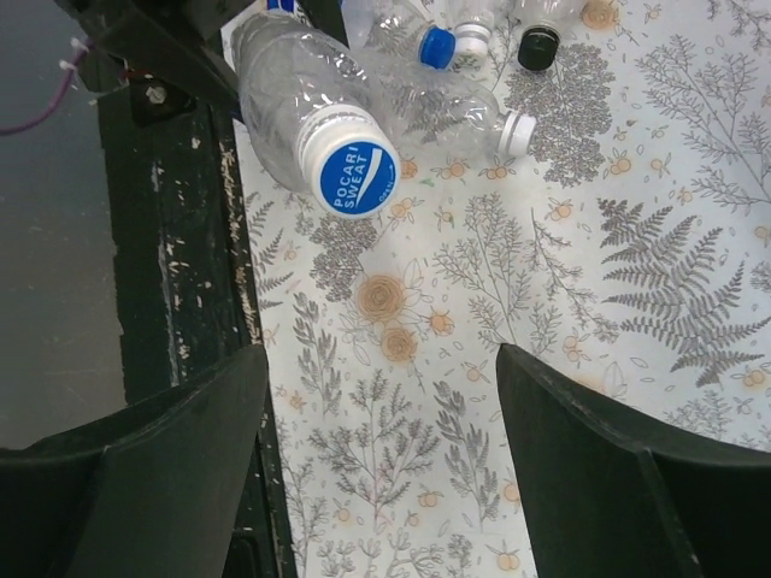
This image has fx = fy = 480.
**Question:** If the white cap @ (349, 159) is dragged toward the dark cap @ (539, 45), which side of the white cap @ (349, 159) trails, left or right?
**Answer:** Left

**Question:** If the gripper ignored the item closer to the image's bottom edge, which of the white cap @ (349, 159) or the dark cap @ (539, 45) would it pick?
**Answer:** The dark cap

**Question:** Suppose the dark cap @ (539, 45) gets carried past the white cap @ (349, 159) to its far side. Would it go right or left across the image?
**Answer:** Left

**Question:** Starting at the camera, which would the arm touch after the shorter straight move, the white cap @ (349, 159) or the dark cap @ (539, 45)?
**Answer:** The white cap

